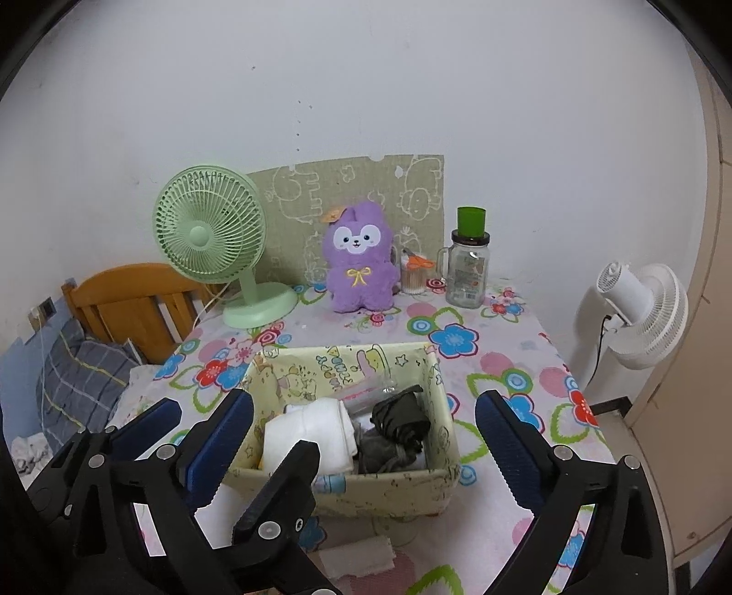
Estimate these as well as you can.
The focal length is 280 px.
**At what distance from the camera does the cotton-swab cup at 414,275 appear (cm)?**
55.5 cm

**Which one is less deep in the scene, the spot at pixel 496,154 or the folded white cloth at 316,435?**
the folded white cloth at 316,435

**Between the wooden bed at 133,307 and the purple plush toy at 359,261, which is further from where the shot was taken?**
the wooden bed

